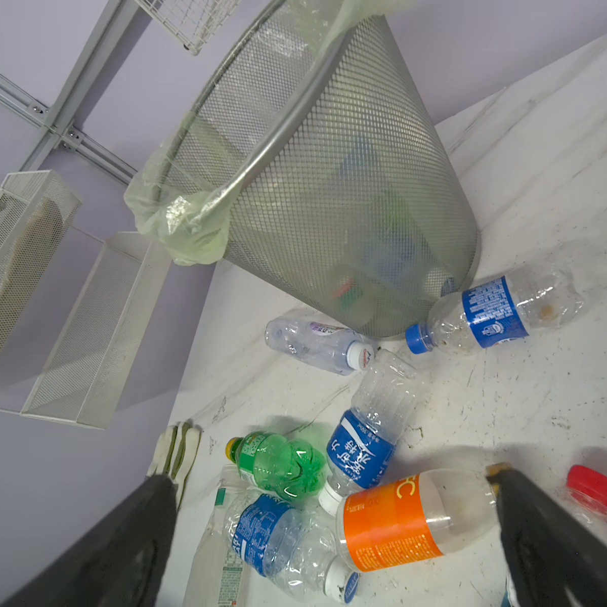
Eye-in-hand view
In the camera image, which way does the gripper travel when it goes straight from the orange-label bottle at (385, 523) over to the green bottle at (284, 466): left or right?
Answer: Left.
Seen from the wrist camera, should the robot steer its gripper left or right to approach the green bottle at (284, 466)?
Answer: Left.
